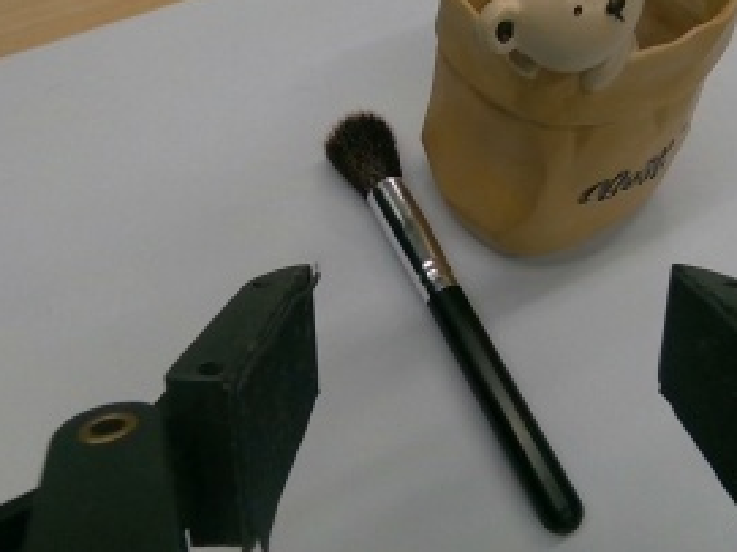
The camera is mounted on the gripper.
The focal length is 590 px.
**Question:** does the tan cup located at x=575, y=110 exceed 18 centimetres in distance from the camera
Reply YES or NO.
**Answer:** NO.

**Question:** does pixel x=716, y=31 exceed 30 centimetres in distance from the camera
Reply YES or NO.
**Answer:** NO.

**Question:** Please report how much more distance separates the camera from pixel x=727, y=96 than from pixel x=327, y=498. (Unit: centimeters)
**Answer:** About 5.4 centimetres.

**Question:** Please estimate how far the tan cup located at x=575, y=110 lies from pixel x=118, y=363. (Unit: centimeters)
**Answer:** About 15.2 centimetres.

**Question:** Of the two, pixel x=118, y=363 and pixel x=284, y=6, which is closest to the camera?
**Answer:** Pixel x=118, y=363.

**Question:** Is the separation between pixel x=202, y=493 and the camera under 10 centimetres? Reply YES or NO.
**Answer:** YES.

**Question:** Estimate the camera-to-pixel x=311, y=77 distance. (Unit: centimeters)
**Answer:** About 24.5 centimetres.

